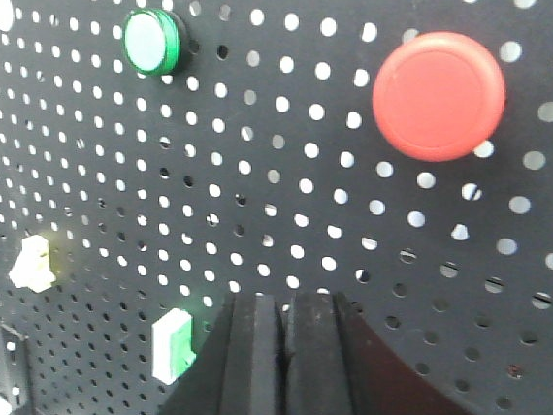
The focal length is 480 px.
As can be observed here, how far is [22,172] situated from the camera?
31.5 cm

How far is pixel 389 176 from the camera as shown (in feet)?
0.63

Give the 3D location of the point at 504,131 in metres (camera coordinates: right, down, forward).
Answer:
(0.079, -0.026, 0.165)

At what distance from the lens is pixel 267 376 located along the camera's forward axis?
0.270 feet

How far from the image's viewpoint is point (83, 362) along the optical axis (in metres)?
0.34

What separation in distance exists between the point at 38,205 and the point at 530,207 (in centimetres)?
28.4

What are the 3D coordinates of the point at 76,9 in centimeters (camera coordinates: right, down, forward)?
(-10.4, -10.3, 25.2)

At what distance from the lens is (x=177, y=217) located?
254 mm

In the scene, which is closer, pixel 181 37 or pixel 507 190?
pixel 507 190

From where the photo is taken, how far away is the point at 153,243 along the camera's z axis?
0.27m

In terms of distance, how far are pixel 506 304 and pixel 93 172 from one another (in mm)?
221

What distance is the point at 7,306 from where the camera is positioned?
0.38 meters

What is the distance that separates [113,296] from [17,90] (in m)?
0.14

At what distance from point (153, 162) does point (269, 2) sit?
0.10 metres

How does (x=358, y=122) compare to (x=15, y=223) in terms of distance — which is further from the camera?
(x=15, y=223)

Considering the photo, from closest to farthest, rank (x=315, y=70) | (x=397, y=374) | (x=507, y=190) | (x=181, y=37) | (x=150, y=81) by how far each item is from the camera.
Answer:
1. (x=397, y=374)
2. (x=507, y=190)
3. (x=315, y=70)
4. (x=181, y=37)
5. (x=150, y=81)

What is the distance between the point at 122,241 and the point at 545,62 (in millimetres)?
224

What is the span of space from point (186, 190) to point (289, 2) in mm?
105

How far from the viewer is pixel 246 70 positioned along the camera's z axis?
0.689ft

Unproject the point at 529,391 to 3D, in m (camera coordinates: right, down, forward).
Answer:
(0.097, 0.071, 0.186)

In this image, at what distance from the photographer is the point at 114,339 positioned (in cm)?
31.0

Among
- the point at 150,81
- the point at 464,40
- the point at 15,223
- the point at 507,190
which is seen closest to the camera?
the point at 464,40
